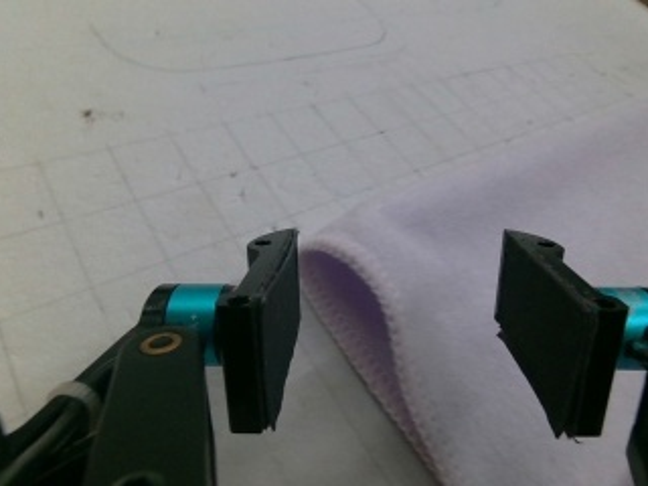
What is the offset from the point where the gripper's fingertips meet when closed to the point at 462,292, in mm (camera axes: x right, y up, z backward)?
(23, -7, -14)

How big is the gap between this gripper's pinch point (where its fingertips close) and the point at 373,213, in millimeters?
25

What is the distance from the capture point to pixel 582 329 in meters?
0.067

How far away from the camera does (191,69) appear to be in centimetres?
18.0

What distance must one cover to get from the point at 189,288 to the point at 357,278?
0.121 feet

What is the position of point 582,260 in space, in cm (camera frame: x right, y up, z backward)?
(10.2, -0.7, -16.6)

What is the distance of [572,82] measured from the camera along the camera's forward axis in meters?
0.260

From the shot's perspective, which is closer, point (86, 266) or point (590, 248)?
point (86, 266)

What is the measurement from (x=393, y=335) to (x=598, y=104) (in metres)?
0.237

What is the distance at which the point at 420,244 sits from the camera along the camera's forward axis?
13.5cm

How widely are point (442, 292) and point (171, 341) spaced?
75 mm

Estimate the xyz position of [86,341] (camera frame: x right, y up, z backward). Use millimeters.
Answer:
(-57, -24, -109)

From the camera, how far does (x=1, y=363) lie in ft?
0.337

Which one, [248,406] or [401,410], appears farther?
[401,410]

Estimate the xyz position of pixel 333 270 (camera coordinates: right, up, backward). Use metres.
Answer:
(0.002, -0.007, -0.106)

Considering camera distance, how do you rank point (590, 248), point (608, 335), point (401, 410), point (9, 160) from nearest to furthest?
point (608, 335), point (401, 410), point (9, 160), point (590, 248)

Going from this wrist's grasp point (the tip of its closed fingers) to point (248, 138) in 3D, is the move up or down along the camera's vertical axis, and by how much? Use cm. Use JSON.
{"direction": "up", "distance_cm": 4.6}

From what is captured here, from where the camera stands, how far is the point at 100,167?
14.1cm

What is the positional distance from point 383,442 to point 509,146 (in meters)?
0.147

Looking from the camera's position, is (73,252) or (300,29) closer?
(73,252)

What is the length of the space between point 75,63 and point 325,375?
145mm

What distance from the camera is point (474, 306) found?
0.125m

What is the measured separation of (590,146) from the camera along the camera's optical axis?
0.697 ft

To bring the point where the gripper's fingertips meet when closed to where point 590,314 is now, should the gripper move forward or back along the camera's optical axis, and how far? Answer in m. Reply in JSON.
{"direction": "back", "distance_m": 0.047}

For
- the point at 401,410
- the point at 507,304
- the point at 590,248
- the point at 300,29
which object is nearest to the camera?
the point at 507,304

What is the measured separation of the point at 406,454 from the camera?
0.355 ft
